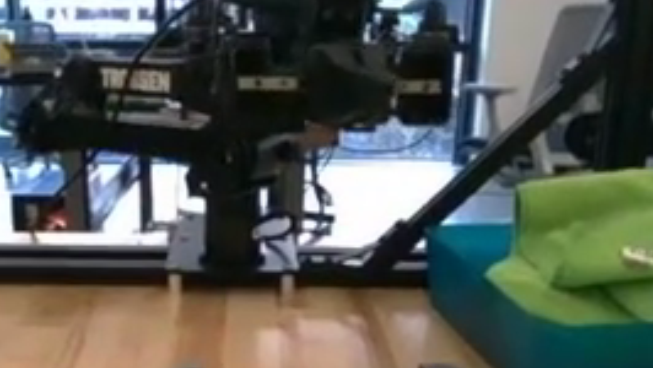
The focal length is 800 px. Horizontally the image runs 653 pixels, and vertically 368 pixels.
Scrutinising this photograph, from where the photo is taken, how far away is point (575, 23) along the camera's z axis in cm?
393.8

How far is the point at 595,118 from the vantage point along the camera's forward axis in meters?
0.80

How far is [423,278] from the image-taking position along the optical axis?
0.78 metres

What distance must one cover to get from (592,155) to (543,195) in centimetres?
14.4

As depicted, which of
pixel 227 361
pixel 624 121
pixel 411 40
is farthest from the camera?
pixel 624 121

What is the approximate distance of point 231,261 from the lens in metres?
0.76

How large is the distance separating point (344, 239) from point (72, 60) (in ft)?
1.27

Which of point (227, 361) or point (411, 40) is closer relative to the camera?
point (227, 361)

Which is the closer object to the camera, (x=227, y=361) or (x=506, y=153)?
(x=227, y=361)

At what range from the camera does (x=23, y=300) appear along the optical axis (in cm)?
69.9

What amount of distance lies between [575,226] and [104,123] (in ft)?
1.25

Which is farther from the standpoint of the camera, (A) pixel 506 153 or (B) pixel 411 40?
(A) pixel 506 153

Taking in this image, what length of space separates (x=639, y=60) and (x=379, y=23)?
0.24 m

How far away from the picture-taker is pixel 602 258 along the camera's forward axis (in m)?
0.59

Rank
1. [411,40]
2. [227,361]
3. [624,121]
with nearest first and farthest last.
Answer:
[227,361], [411,40], [624,121]

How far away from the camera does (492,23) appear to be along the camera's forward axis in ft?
13.73

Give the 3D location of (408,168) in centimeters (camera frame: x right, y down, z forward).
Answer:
(38.2, -6.8, 393.4)

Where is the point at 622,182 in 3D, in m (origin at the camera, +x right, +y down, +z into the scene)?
(0.233, 0.001, 0.667)

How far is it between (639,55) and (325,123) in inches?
12.55

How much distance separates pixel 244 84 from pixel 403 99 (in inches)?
5.51

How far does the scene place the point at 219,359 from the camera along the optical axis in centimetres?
59.3

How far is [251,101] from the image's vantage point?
23.68 inches

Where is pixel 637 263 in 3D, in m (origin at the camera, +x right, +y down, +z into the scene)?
(0.210, 0.056, 0.568)
